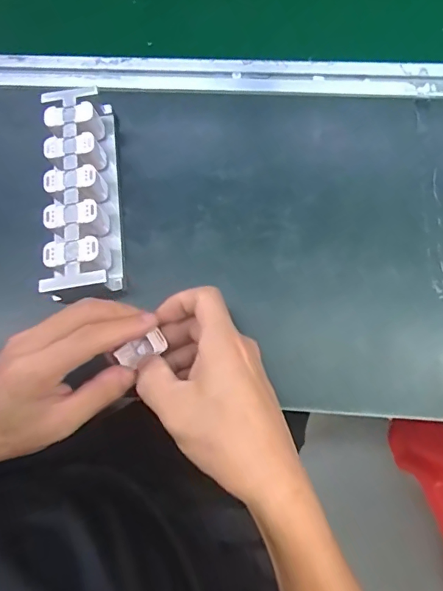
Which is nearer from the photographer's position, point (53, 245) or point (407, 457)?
point (53, 245)

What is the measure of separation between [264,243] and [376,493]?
0.82 meters

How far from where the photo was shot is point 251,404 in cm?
28.6

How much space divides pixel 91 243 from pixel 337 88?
0.29m

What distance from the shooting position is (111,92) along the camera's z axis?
445 mm

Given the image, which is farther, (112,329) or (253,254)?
(253,254)

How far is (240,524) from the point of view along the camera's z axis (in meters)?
0.45

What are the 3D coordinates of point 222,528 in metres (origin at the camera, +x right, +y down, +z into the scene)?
(0.003, 0.198, 0.438)

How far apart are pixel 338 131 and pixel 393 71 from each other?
94mm

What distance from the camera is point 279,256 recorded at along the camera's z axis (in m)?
0.40

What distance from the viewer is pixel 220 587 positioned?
42.0cm

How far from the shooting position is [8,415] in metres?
0.30

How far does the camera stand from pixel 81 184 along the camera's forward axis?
14.79 inches

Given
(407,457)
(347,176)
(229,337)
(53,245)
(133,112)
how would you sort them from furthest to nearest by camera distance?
(407,457), (133,112), (347,176), (53,245), (229,337)

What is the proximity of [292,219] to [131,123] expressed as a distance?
0.642 feet

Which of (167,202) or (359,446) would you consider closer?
(167,202)

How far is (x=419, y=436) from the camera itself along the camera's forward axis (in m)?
0.99

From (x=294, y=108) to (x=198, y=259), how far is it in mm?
181

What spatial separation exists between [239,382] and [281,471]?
0.05m

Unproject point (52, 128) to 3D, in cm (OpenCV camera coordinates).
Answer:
(-15.2, -15.2, 39.2)

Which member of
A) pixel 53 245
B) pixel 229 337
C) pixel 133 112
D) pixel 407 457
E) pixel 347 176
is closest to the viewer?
pixel 229 337

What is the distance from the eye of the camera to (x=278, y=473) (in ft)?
0.91

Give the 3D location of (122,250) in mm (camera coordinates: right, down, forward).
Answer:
(-88, -44, 404)
